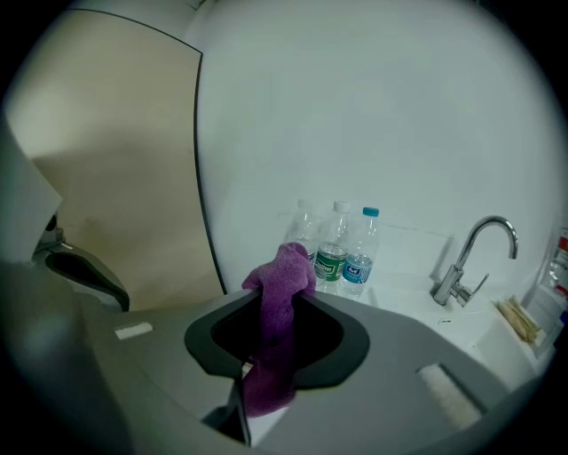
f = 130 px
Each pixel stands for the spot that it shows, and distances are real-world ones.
[INFO] Euclidean pixel 313,134–pixel 226,137: 29.8cm
[INFO] lens-to-pixel 313,134 distance: 30.5cm
[INFO] nearer of pixel 403,267 and pixel 226,137: pixel 403,267
